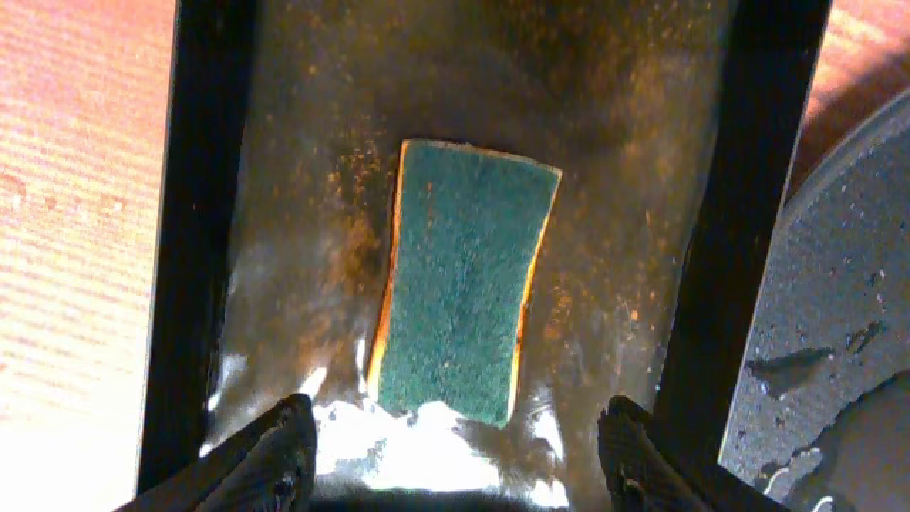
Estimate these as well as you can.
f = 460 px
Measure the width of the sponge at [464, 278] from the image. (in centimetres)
Approximately 5 cm.

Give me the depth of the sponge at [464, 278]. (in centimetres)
Approximately 15 cm.

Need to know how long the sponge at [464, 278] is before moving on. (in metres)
Approximately 0.09 m.

